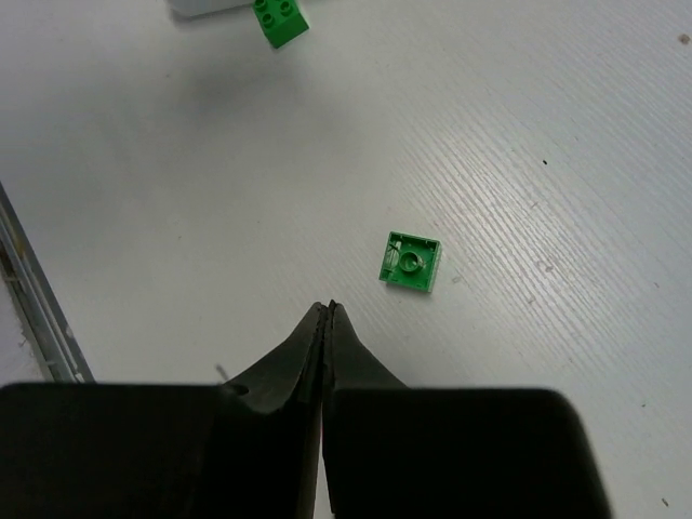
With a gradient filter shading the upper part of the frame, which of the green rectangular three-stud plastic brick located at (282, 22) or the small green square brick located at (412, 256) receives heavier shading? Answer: the green rectangular three-stud plastic brick
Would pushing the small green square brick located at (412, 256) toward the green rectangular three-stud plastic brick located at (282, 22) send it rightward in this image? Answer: no
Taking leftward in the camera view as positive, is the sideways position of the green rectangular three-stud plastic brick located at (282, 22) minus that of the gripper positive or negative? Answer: positive
